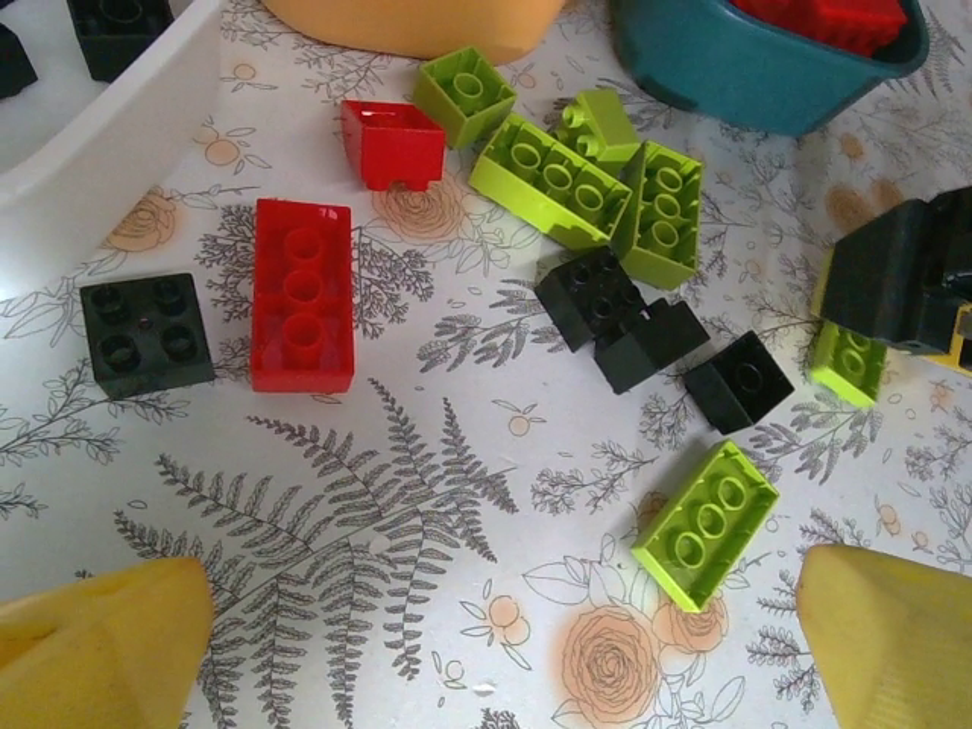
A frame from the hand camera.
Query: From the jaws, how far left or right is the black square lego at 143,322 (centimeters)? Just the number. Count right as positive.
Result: -11
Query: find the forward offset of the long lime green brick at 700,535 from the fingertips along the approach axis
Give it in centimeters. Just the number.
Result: 10
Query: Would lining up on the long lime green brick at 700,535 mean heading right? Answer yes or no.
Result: yes
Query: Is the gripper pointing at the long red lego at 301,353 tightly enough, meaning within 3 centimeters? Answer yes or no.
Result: no
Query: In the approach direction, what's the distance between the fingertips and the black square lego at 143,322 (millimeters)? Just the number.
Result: 97
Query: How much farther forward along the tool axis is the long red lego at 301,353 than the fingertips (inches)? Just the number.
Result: 4
